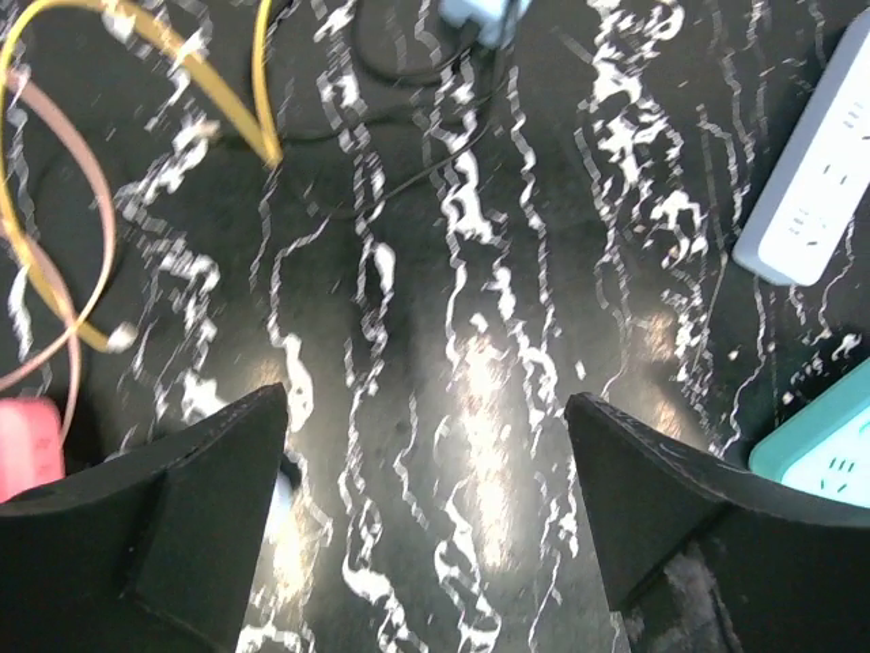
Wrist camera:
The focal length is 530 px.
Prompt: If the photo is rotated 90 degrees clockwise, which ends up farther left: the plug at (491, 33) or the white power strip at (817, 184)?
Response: The white power strip

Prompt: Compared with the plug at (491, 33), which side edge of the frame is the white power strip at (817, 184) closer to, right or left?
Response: Right

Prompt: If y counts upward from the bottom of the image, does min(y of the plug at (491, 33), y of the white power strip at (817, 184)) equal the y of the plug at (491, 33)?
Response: No

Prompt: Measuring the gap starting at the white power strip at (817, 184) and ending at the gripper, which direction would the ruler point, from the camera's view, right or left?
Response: Left

